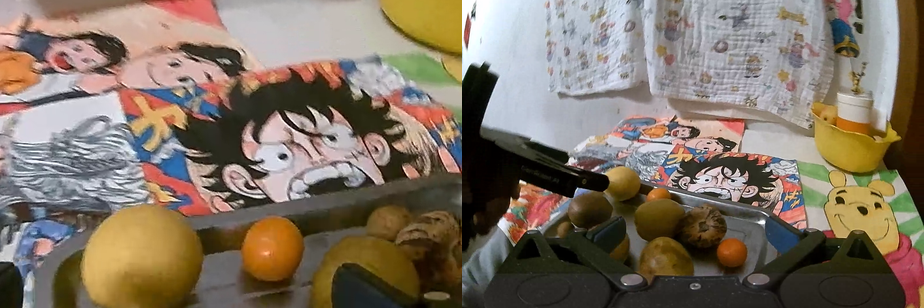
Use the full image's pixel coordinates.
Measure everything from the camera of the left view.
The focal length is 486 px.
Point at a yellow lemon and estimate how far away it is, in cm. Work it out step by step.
Location: (141, 262)
Endpoints: (86, 243), (197, 283)
Size in pixels = √((197 - 86)² + (283 - 243)²) = 118 px
Physical size ≈ 5.6 cm
Depth = focal length × physical size / size in pixels = 486 × 5.6 / 118 = 23.1 cm
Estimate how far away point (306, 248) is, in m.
0.275
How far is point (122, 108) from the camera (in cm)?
38.1
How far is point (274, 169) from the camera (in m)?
0.334
